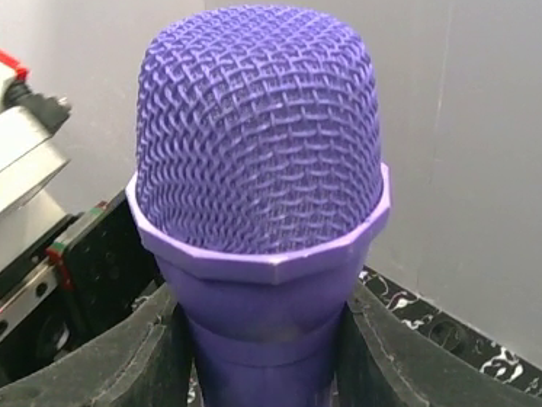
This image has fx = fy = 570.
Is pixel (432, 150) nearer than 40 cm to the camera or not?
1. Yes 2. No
2

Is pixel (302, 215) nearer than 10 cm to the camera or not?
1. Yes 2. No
1

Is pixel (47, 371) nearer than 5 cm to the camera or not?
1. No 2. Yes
1

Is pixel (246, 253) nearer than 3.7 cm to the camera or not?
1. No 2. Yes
1

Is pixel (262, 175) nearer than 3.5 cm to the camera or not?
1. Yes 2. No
2

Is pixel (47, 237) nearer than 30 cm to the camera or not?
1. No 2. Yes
2

